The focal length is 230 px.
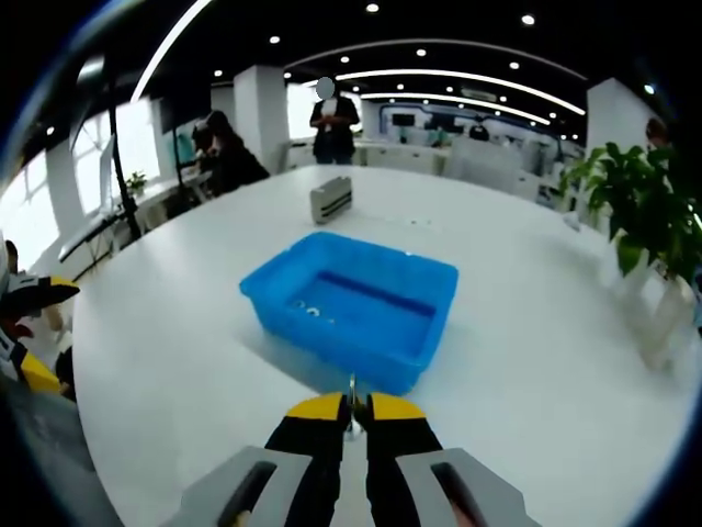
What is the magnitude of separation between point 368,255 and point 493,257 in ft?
0.729

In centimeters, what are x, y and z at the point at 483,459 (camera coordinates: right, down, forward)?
(9.1, 12.7, 10.8)

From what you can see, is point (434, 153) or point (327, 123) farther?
point (434, 153)

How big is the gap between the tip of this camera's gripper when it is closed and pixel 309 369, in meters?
0.071

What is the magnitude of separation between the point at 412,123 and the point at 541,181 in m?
3.024

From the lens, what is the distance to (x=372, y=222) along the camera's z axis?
426 millimetres

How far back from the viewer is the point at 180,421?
0.125 meters

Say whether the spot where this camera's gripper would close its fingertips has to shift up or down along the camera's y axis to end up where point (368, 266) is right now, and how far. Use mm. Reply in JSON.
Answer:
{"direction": "up", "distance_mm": 76}

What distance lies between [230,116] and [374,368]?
4590 mm

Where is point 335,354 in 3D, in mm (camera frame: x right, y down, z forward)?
(-15, 56, 169)

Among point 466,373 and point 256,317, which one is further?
point 256,317

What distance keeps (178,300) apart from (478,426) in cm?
36.2

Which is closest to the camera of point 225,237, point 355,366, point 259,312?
point 355,366

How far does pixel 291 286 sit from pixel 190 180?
198.7 cm

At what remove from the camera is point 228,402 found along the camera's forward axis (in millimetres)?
149

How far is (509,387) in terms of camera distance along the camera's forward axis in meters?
0.153

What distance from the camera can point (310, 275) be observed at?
27.5cm

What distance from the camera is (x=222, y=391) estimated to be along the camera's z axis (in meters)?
0.156

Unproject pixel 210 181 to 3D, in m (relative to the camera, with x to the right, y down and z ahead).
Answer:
(-1.388, -0.940, 1.773)

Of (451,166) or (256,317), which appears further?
(451,166)

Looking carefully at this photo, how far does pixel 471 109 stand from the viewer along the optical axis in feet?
11.166

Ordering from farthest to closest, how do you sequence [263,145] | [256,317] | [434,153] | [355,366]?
1. [263,145]
2. [434,153]
3. [256,317]
4. [355,366]

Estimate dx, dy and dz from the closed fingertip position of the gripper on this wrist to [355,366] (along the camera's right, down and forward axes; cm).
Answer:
(-0.3, 0.2, 3.7)

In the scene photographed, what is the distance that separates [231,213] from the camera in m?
0.515

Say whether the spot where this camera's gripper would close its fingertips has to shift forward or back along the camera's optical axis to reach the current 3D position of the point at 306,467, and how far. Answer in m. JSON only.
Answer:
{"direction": "back", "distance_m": 0.078}

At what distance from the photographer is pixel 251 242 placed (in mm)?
375

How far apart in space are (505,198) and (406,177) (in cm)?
37.4
